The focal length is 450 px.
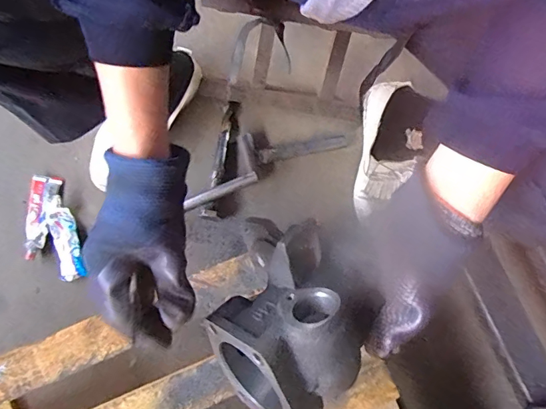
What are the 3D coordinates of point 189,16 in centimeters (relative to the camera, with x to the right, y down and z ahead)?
(-5.8, -13.1, 31.3)

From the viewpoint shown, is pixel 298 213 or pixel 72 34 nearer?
pixel 72 34

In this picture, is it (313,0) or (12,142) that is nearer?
(313,0)

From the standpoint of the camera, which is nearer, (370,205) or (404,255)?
(404,255)

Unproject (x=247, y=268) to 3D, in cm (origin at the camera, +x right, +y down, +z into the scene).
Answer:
(-3.1, 7.8, 54.5)

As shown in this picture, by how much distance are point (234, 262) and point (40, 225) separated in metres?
0.317

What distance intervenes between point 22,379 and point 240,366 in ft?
0.894

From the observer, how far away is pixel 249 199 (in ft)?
2.266

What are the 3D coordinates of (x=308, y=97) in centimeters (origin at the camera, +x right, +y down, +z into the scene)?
(5.7, -17.2, 72.3)

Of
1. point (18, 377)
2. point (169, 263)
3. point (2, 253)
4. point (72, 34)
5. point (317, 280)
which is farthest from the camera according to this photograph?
point (2, 253)

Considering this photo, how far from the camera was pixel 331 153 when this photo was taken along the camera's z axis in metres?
0.722

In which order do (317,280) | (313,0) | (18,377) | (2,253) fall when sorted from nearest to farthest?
1. (313,0)
2. (317,280)
3. (18,377)
4. (2,253)

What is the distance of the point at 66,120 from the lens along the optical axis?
47.9cm

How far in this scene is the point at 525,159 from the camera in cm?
33.3

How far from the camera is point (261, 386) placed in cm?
38.1

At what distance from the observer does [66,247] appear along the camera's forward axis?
650mm

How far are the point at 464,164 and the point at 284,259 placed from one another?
5.97 inches

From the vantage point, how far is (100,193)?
0.691m

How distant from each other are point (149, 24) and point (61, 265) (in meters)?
0.465

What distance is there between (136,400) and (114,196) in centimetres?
28.9

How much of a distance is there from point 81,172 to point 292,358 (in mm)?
500

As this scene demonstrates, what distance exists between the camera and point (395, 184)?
655mm

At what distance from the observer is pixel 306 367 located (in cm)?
32.2
